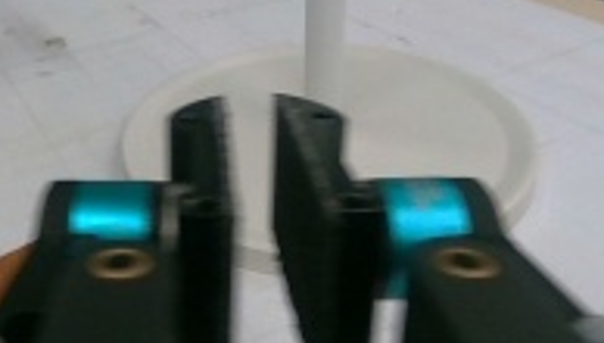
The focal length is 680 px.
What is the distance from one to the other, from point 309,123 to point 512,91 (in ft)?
1.134

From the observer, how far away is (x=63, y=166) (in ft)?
1.110

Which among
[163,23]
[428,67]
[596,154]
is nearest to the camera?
[596,154]

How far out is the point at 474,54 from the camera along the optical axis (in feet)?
1.518

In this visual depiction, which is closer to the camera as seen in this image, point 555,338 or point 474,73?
point 555,338

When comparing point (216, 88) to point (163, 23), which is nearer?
point (216, 88)

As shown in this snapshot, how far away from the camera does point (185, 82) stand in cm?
38.8

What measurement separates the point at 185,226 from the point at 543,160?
1.015 feet

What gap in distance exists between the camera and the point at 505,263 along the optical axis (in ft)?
0.233

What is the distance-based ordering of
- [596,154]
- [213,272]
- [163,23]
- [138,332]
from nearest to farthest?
1. [138,332]
2. [213,272]
3. [596,154]
4. [163,23]

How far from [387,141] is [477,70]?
12.9 cm

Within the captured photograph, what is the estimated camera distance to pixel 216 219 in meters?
0.076

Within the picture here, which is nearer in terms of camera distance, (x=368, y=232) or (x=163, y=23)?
(x=368, y=232)

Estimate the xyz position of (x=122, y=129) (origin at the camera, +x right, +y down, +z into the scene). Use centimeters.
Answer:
(-10.1, -2.4, 37.1)

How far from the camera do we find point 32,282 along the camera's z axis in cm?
6.9

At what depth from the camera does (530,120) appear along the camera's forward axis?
1.290ft

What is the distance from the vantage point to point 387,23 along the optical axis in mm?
506

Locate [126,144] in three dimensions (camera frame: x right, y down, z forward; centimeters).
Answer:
(-8.8, -1.3, 33.0)

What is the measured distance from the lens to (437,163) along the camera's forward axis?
33.1 centimetres

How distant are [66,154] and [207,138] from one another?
0.918 ft

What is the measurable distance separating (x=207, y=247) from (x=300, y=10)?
0.466m

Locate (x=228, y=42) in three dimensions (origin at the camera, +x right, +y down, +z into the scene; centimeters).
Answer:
(-5.3, -9.2, 47.4)

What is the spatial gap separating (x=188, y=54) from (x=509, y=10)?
244mm
